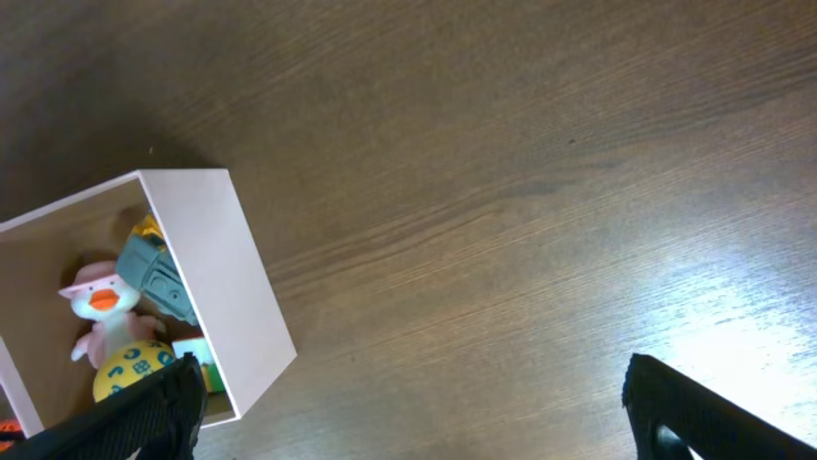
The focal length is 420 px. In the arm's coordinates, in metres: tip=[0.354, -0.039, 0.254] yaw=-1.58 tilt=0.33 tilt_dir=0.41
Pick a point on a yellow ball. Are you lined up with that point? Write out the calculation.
Yellow ball: pixel (146, 355)
Where the gripper would land: (449, 231)
Offset right in the picture ≈ -0.242 m
Offset up in the picture ≈ -0.099 m
Picture right, in the arm's axes = (cos(yaw), sin(yaw)) = (cos(-1.58), sin(-1.58)) = (-0.009, -1.000)
Picture up, in the arm's axes = (-sin(yaw), cos(yaw)) = (1.000, -0.009)
Move = offset right × picture right + offset up × picture up = -0.242 × (-0.009, -1.000) + (-0.099) × (1.000, -0.009) = (-0.097, 0.243) m
Goal = tip + move = (0.354, -0.039) + (-0.097, 0.243) = (0.257, 0.204) m
Length of the move = √((-0.097)² + 0.243²) = 0.262 m
Lined up (within 0.02 m)? 0.262 ≥ 0.02, so no
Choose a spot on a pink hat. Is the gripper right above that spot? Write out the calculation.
Pink hat: pixel (100, 270)
Where the gripper would land: (449, 231)
Offset right in the picture ≈ -0.309 m
Offset up in the picture ≈ -0.038 m
Picture right, in the arm's axes = (cos(yaw), sin(yaw)) = (cos(-1.58), sin(-1.58)) = (-0.009, -1.000)
Picture up, in the arm's axes = (-sin(yaw), cos(yaw)) = (1.000, -0.009)
Move = offset right × picture right + offset up × picture up = -0.309 × (-0.009, -1.000) + (-0.038) × (1.000, -0.009) = (-0.035, 0.309) m
Goal = tip + move = (0.354, -0.039) + (-0.035, 0.309) = (0.319, 0.270) m
Length of the move = √((-0.035)² + 0.309²) = 0.311 m
Lined up (within 0.02 m)? 0.311 ≥ 0.02, so no
